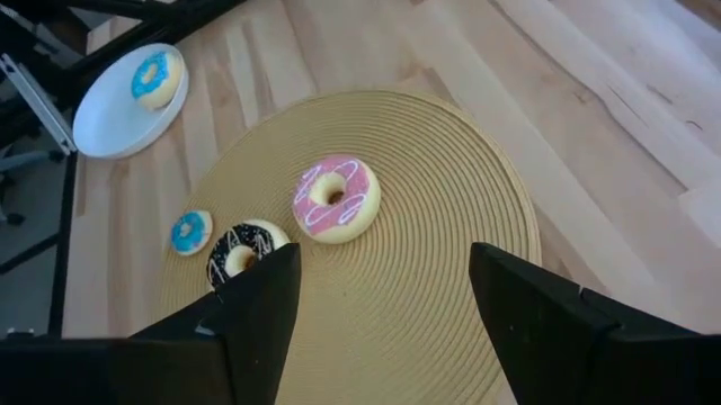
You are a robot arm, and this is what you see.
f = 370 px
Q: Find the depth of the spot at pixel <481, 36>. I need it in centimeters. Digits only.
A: 37.7
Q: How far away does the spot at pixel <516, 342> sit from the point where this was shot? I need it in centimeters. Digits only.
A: 8.7
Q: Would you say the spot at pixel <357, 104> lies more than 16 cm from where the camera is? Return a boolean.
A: True
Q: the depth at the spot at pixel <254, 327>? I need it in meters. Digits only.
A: 0.070
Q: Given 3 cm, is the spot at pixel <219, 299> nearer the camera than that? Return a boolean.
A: False
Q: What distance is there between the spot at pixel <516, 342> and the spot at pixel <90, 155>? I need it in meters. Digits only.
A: 0.577
